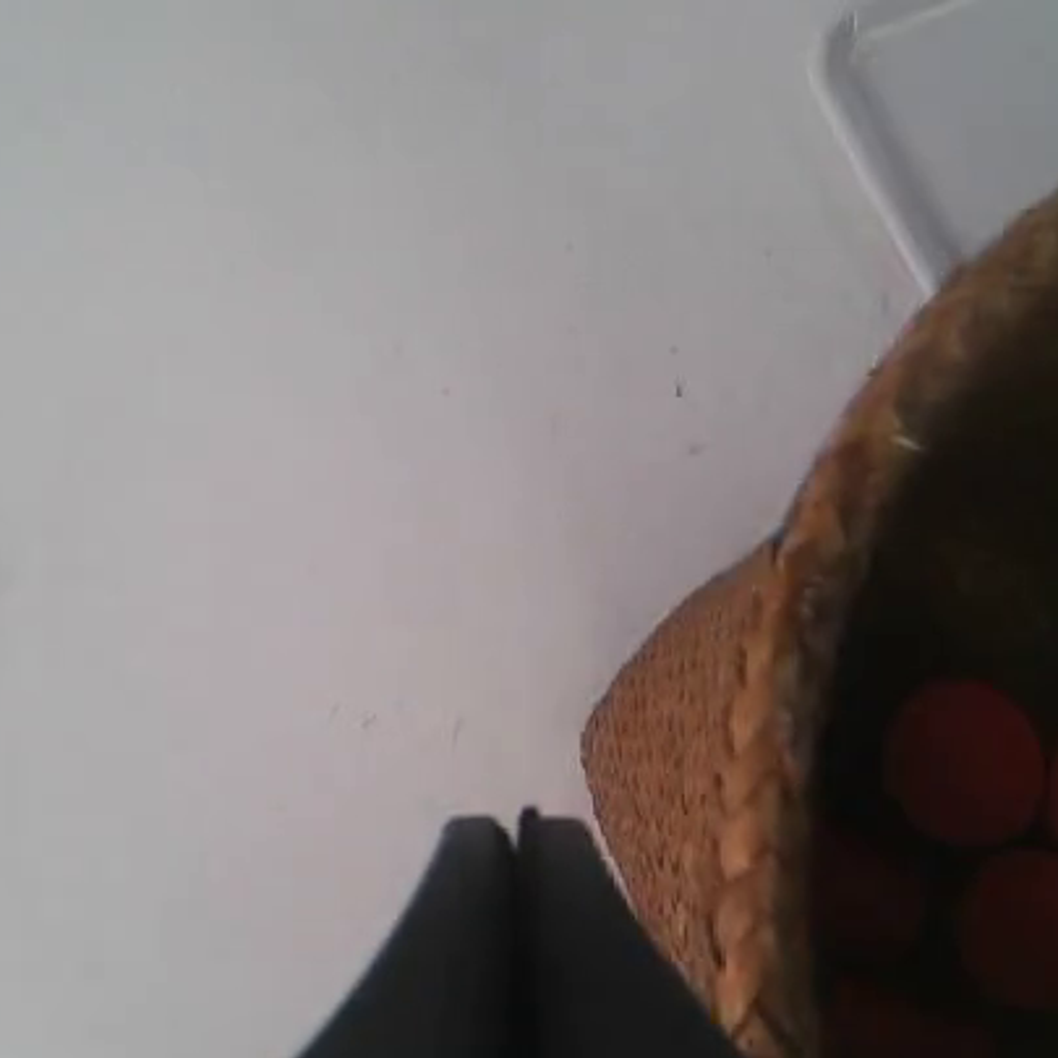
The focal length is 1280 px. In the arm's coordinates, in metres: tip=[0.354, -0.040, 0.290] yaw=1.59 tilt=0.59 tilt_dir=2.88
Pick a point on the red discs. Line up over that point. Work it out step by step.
Red discs: pixel (1041, 931)
Going straight down, the gripper lands at: (335, 856)
Error right in the image: about 0.198 m
Error up in the image: about -0.020 m
Image right, in the arm's axes = (cos(yaw), sin(yaw)) = (cos(1.59), sin(1.59)) = (-0.019, 1.000)
Image up, in the arm's axes = (-sin(yaw), cos(yaw)) = (-1.000, -0.019)
Move = error right * image right + error up * image up = 0.198 * (-0.019, 1.000) + (-0.020) * (-1.000, -0.019) = (0.016, 0.198) m
New position = tip + move = (0.354, -0.040) + (0.016, 0.198) = (0.370, 0.158) m
Distance to move = sqrt(0.016^2 + 0.198^2) = 0.199 m
Lined up already (within 0.02 m)? 0.199 >= 0.02, so no
